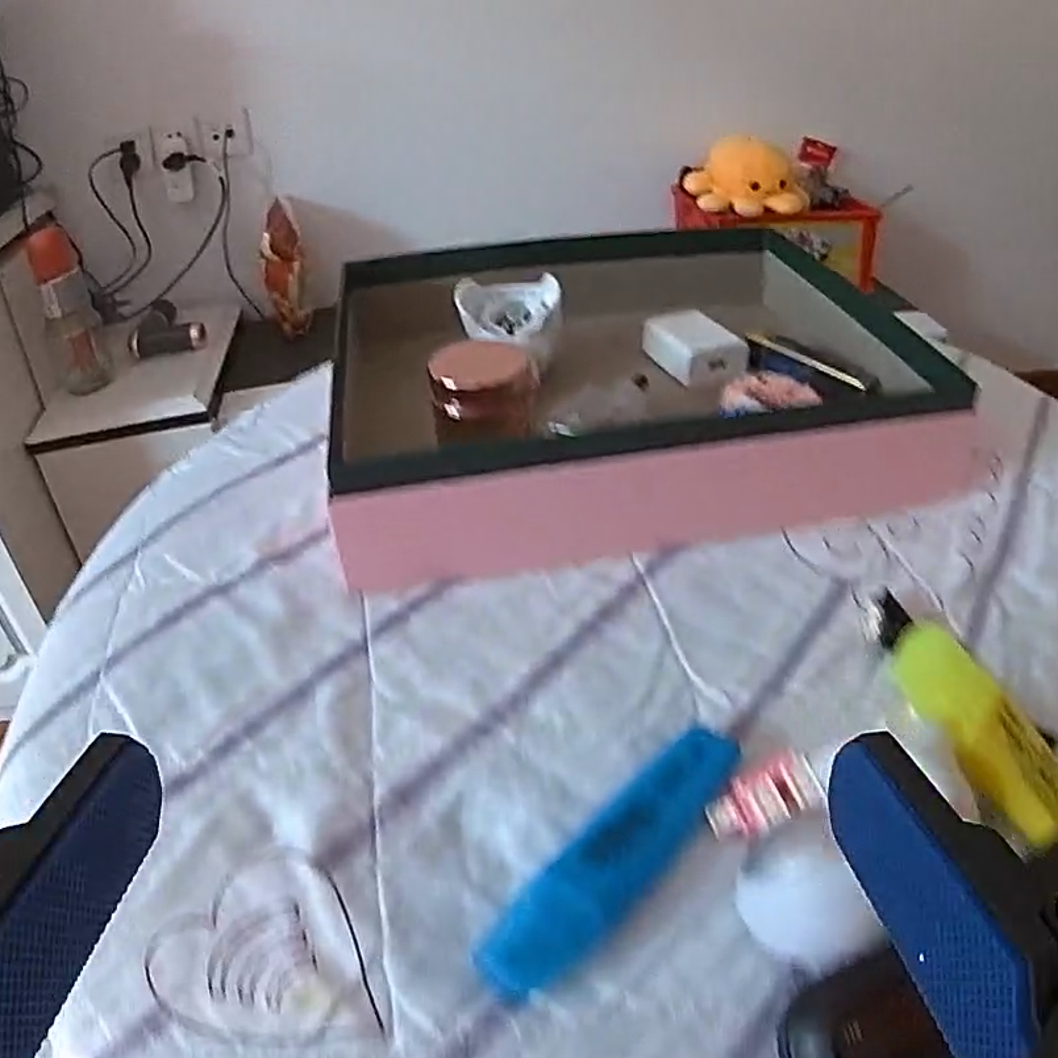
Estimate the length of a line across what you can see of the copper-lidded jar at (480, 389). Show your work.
Real span ≈ 4.6 cm
Edges: (432, 393), (538, 386)
Span in pixels = √((538 − 432)² + (393 − 386)²) = 106 px
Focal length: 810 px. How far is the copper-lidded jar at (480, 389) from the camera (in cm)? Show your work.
Depth = focal length × real span / span in pixels = 810 × 4.6 / 106 = 35.2 cm
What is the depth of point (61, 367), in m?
1.131
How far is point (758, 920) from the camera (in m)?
0.178
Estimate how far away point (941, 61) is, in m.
1.277
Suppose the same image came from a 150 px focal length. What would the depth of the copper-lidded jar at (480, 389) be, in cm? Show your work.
Depth = focal length × real span / span in pixels = 150 × 4.6 / 106 = 6.5 cm
